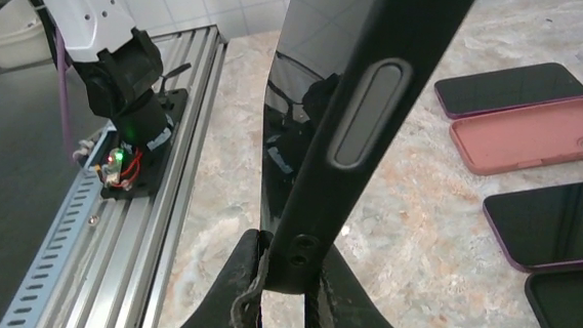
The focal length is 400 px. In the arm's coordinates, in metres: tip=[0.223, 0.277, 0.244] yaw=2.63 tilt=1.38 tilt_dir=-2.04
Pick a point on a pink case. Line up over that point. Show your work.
Pink case: pixel (535, 135)
Spot straight below the gripper: below the image
Error right in the image ~ 0.212 m
Error up in the image ~ 0.249 m
Image right, in the arm's axes = (cos(yaw), sin(yaw)) = (cos(2.63), sin(2.63)) = (-0.872, 0.490)
Image up, in the arm's axes = (-sin(yaw), cos(yaw)) = (-0.490, -0.872)
Move = error right * image right + error up * image up = 0.212 * (-0.872, 0.490) + 0.249 * (-0.490, -0.872) = (-0.307, -0.113) m
Target = tip + move = (0.223, 0.277) + (-0.307, -0.113) = (-0.084, 0.164) m
Length of the move = sqrt((-0.307)**2 + (-0.113)**2) = 0.327 m
Lined up before moving (within 0.02 m)? 0.327 >= 0.02, so no
